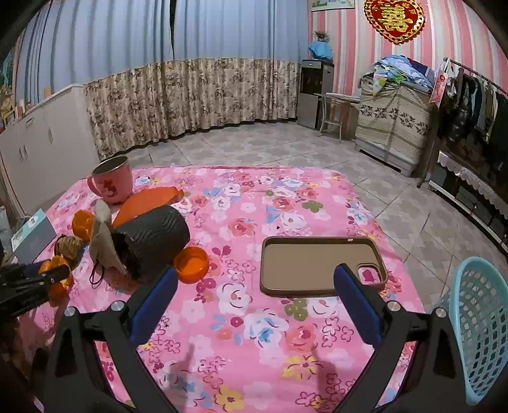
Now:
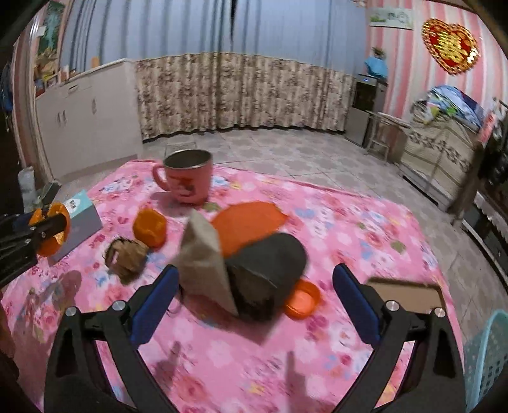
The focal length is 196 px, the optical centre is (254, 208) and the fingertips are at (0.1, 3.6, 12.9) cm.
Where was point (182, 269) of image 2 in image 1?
[93, 246]
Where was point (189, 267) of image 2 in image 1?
[95, 243]
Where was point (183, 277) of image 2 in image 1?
[95, 253]
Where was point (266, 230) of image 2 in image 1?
[154, 206]
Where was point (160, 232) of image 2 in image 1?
[88, 226]
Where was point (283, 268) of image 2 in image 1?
[148, 231]
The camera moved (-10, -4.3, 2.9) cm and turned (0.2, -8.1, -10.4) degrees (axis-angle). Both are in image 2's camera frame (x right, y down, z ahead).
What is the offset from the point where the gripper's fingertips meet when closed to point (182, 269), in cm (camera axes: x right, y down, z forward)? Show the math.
Match in image 1: (93, 246)
Lens distortion: too large to triangulate
Estimated depth ≈ 16.1 cm
Right of the camera ≈ -6.5 cm
Down from the camera ≈ 5.5 cm
From the fingertips = (right, down, depth) - fingertips = (-6.5, 5.5, 16.1) - (0.1, 3.6, 12.9) = (-6.6, 1.9, 3.2) cm
Between the fingers? no
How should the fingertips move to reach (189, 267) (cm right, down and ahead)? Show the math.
Match in image 1: (95, 243)
Lens distortion: too large to triangulate
Estimated depth ≈ 15.3 cm
Right of the camera ≈ -5.5 cm
Down from the camera ≈ 5.0 cm
From the fingertips = (right, down, depth) - fingertips = (-5.5, 5.0, 15.3) - (0.1, 3.6, 12.9) = (-5.6, 1.4, 2.4) cm
Between the fingers? no
